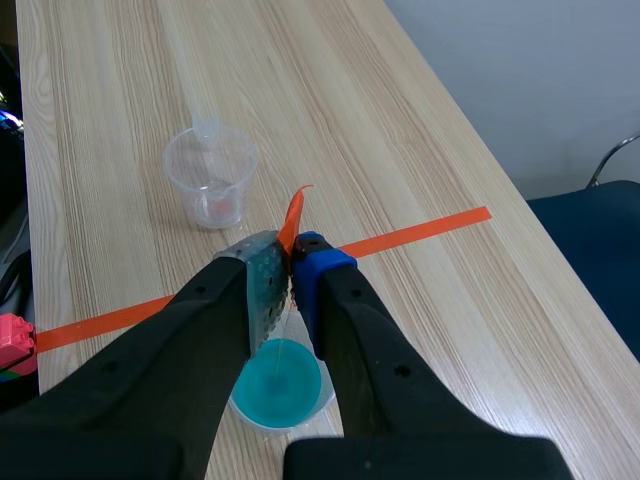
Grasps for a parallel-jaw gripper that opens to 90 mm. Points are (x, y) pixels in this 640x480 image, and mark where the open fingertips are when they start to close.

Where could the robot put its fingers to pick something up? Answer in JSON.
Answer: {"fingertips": [[191, 227], [211, 186]]}

